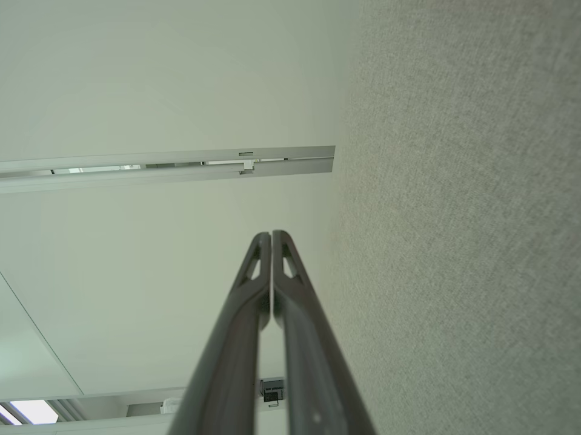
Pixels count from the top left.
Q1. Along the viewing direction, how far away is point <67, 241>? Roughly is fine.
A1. 80 centimeters

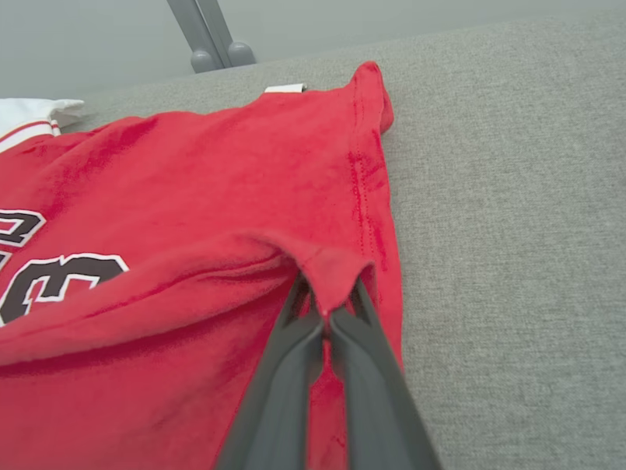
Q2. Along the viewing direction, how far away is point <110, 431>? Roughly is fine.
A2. 15 centimeters

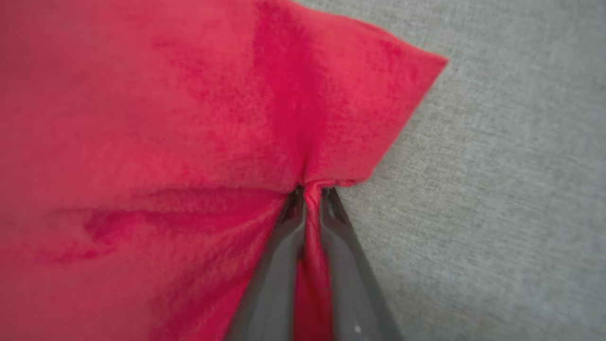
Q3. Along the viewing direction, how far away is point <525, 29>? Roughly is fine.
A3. 8 centimeters

